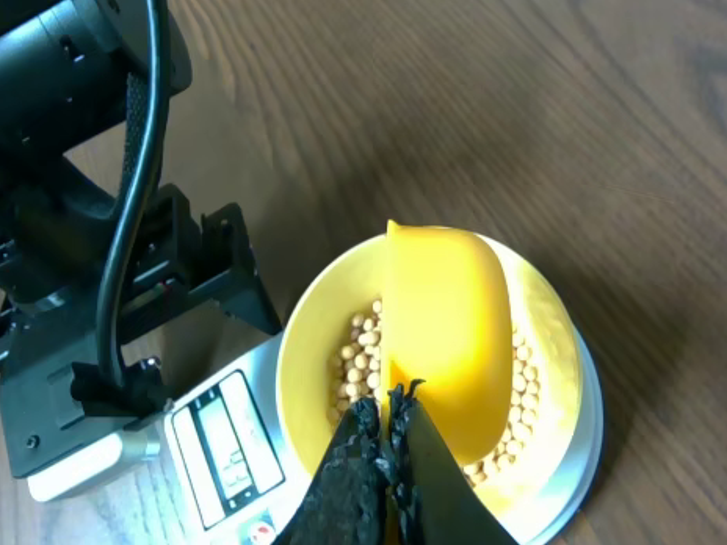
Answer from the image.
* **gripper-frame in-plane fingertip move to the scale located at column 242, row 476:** Left 67 millimetres, then down 143 millimetres
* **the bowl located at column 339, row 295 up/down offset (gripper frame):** Down 39 millimetres
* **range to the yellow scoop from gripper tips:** 32 millimetres
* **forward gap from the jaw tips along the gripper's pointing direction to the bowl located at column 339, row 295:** 134 millimetres
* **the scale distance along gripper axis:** 125 millimetres
